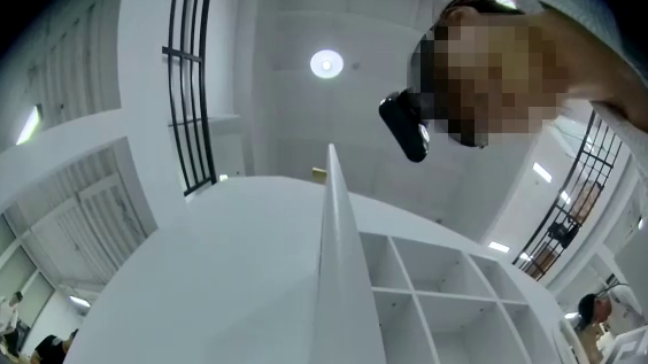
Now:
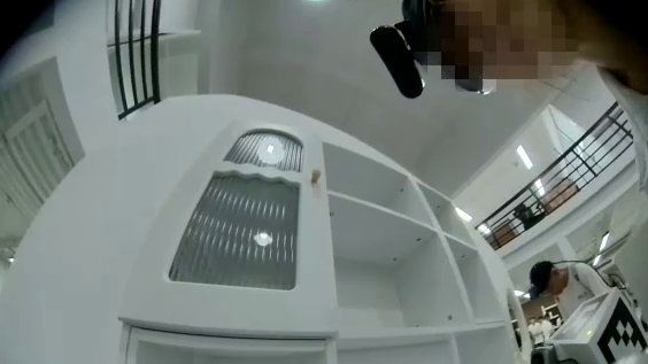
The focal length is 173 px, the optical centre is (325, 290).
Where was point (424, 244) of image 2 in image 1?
[486, 313]
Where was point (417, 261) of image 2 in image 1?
[481, 327]
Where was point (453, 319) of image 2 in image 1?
out of view
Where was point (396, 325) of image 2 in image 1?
out of view
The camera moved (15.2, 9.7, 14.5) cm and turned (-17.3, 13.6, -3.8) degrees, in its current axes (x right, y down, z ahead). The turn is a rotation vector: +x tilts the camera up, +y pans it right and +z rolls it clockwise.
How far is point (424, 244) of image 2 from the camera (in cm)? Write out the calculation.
In image 1: (486, 313)
Lens distortion: too large to triangulate
Estimated depth ≈ 53.0 cm
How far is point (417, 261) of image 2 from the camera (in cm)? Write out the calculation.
In image 1: (481, 327)
Lens distortion: too large to triangulate
Estimated depth ≈ 56.0 cm
